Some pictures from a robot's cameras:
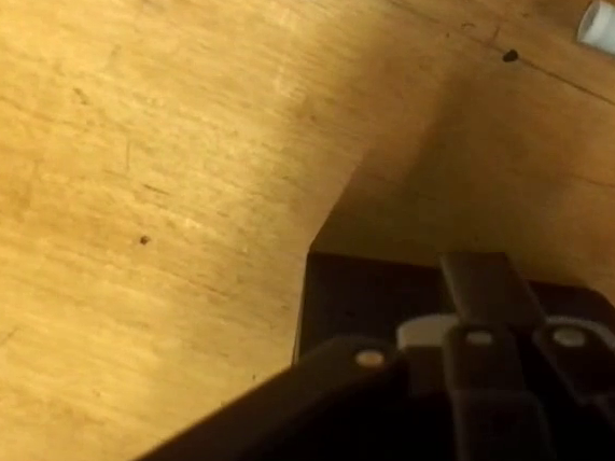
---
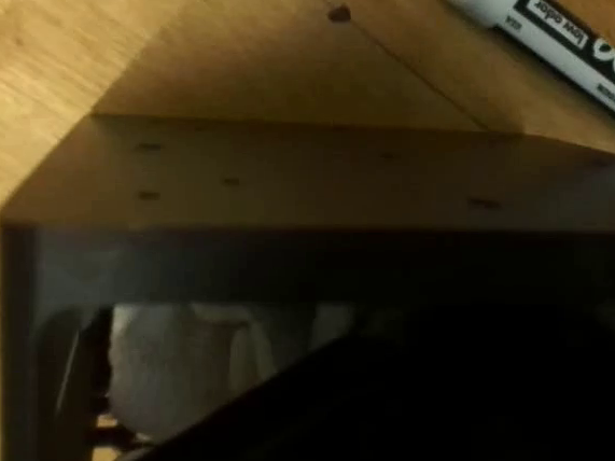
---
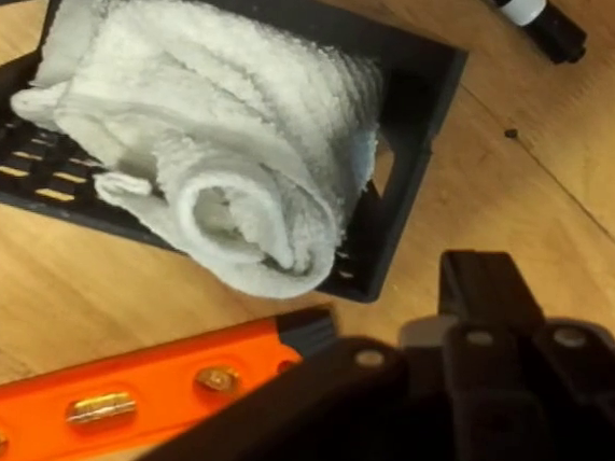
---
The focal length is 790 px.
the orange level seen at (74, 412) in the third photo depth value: 37.6 cm
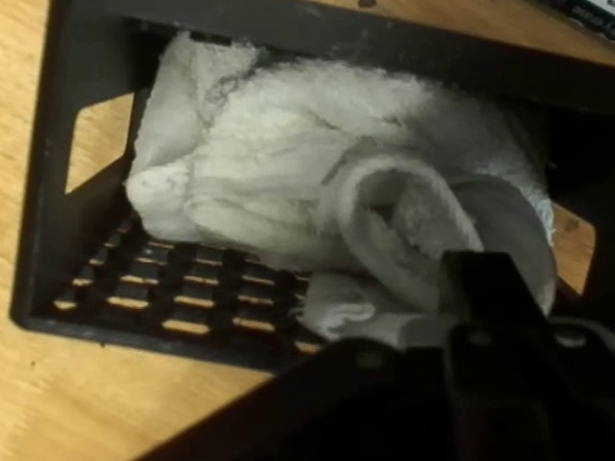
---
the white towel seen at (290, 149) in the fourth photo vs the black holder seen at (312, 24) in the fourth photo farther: The white towel
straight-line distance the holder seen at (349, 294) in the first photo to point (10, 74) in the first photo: 17.3 cm
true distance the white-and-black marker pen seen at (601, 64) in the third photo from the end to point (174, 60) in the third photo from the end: 12.3 cm
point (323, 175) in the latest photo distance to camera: 19.9 cm
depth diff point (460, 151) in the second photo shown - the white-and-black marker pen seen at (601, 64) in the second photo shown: -4.1 cm
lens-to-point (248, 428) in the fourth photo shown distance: 10.5 cm
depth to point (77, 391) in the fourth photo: 31.4 cm
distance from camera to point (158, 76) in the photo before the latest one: 21.8 cm
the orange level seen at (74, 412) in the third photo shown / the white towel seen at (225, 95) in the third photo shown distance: 22.3 cm
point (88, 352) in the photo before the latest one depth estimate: 38.0 cm
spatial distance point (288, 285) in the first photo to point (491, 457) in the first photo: 27.4 cm
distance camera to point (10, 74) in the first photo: 34.0 cm
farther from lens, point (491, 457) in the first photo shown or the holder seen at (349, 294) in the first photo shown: The holder seen at (349, 294) in the first photo shown
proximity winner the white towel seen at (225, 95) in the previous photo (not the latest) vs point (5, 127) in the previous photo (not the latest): The white towel seen at (225, 95) in the previous photo (not the latest)
